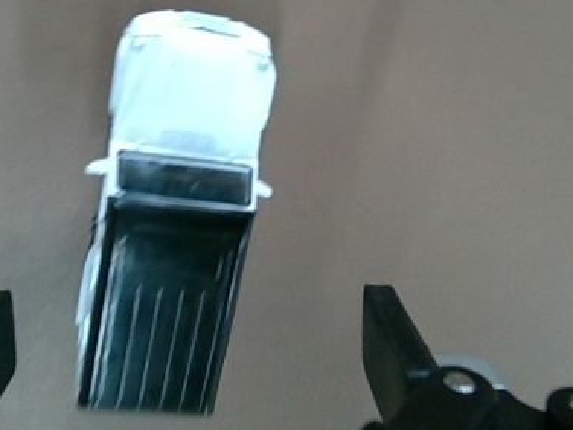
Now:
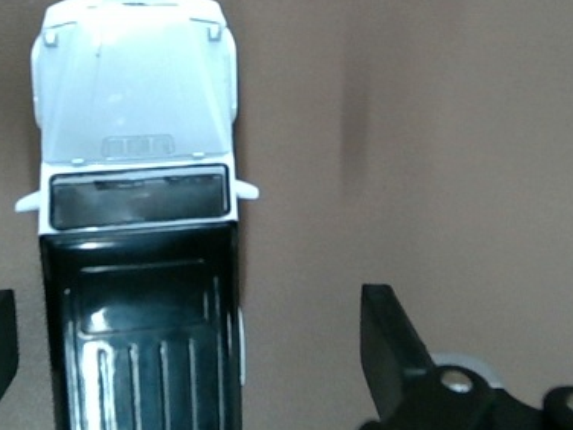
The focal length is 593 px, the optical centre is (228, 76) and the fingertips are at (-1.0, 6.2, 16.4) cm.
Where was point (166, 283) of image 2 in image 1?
[193, 248]
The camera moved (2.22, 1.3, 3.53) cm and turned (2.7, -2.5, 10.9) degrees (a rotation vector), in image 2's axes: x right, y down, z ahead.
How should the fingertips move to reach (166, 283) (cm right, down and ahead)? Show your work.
Same point in image 1: (193, 248)
Lens distortion: small
With the camera's turn undone = (193, 248) rotated by (-2.7, 2.5, -10.9) degrees = (255, 280)
Disparity in x = 255 - 166 = 89 px
Pixels from centre = 255 - 228 = 27 px
Depth = (focal length * move right - pixels from centre * move ahead) / disparity = (593 * 2.22 - 27 * 3.53) / 89 = (1316.46 - 95.31) / 89 = 1221.15 / 89 = 13.7 cm
Right of the camera = (x - centre x) * depth / focal length = (166 - 228) * 13.7 / 593 = -1.4 cm
Down from the camera = (y - centre y) * depth / focal length = (283 - 76) * 13.7 / 593 = 4.8 cm
From the fingertips = (right, down, depth) - fingertips = (-1.4, 4.8, 13.7) - (-1.0, 6.2, 16.4) = (-0.4, -1.4, -2.7) cm
If I closed now, would that point be between the fingertips? maybe
